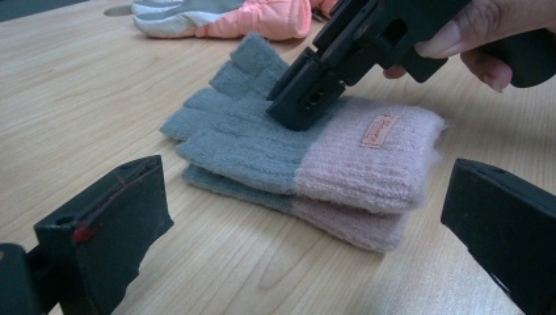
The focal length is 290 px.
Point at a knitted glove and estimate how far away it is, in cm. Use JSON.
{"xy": [373, 231], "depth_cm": 12.7}
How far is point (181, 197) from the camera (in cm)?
15.7
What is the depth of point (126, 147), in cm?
18.6
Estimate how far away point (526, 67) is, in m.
0.15
